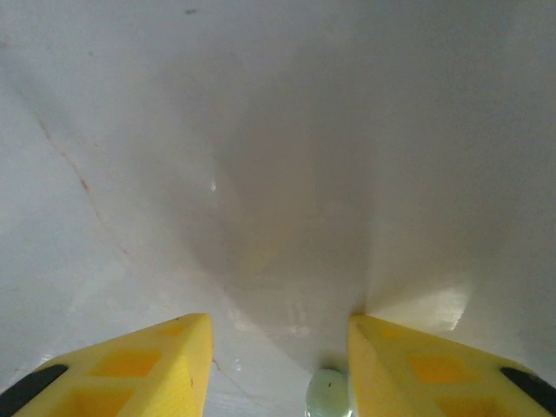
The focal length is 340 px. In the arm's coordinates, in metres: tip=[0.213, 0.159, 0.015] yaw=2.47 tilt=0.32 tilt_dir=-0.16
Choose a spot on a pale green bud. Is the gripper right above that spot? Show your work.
Pale green bud: at (328, 395)
Where the gripper would land: (284, 319)
Gap right in the image ≈ 0.016 m
Gap up in the image ≈ -0.019 m
Image right, in the arm's axes = (cos(yaw), sin(yaw)) = (cos(2.47), sin(2.47)) = (-0.783, 0.622)
Image up, in the arm's axes = (-sin(yaw), cos(yaw)) = (-0.622, -0.783)
Move = gap right × image right + gap up × image up = 0.016 × (-0.783, 0.622) + (-0.019) × (-0.622, -0.783) = (-0.001, 0.025) m
Target = tip + move = (0.213, 0.159) + (-0.001, 0.025) = (0.212, 0.184) m
Length of the move = √((-0.001)² + 0.025²) = 0.025 m
Lined up (within 0.02 m)? 0.025 ≥ 0.02, so no
